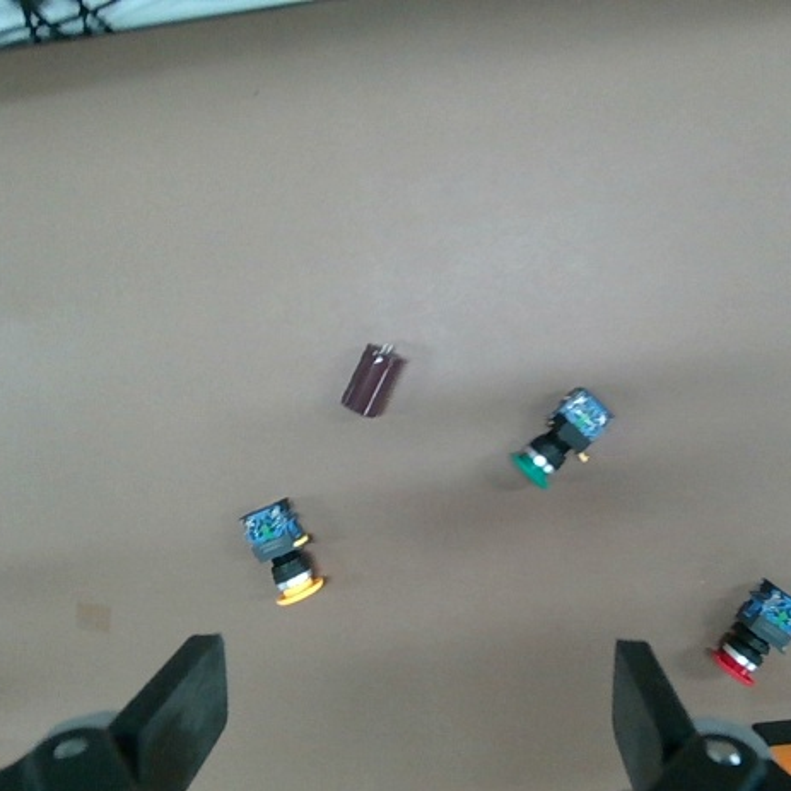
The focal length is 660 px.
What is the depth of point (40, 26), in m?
0.50
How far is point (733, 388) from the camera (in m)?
0.51
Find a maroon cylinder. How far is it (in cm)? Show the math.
Pixel: (380, 368)
Endpoints: (359, 412), (389, 345)
Size in pixels = √((389 - 359)² + (412 - 345)²) = 73 px
Real size ≈ 5.6 cm
Distance = focal length · real size / size in pixels = 660 · 5.6 / 73 = 50.6 cm
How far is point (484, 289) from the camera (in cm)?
51.2
